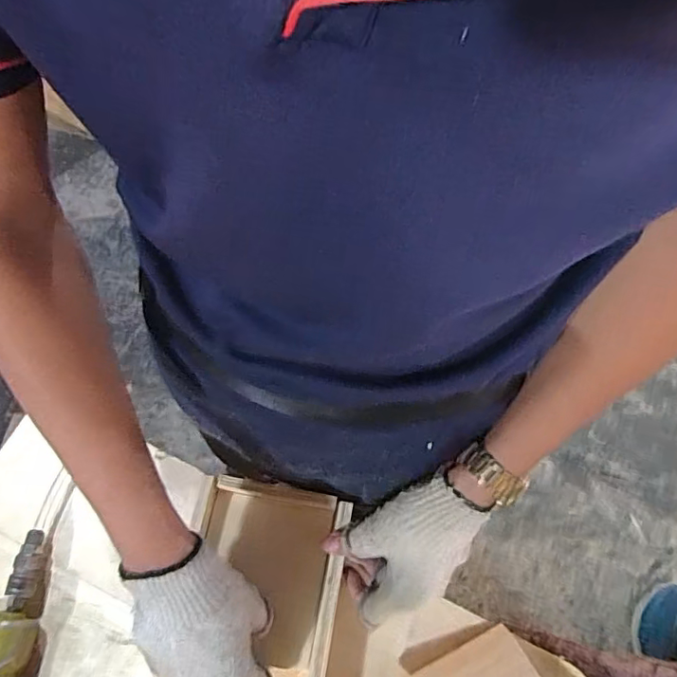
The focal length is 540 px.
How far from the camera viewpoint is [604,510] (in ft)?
4.141

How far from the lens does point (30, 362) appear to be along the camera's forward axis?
317 mm

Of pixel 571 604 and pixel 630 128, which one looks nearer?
pixel 630 128

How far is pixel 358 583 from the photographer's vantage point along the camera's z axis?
1.458 feet

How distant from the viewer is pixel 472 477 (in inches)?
14.95

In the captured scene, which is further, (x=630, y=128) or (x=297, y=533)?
(x=297, y=533)

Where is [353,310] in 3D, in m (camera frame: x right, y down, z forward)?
(0.006, -0.012, 0.258)

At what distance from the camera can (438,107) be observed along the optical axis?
19.3 centimetres

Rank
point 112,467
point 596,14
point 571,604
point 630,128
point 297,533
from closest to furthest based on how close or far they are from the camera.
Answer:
point 596,14
point 630,128
point 112,467
point 297,533
point 571,604

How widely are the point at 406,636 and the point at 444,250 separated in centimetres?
37.5

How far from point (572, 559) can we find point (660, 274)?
3.496ft

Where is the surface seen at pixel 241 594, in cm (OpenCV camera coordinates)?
(-7.1, 18.4, 37.4)

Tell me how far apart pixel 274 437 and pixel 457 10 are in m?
0.298

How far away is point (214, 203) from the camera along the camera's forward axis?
0.261 m

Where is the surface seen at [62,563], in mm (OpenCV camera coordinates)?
(-260, 212, 480)

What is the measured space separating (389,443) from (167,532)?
0.546ft

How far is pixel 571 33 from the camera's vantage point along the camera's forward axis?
17.2cm

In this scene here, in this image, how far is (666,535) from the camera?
48.23 inches

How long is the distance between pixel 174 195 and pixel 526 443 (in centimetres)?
27.2

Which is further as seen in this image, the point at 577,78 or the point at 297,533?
the point at 297,533

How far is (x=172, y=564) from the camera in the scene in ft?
1.119

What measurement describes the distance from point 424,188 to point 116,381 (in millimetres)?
245

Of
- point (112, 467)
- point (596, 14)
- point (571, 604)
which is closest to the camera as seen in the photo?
point (596, 14)
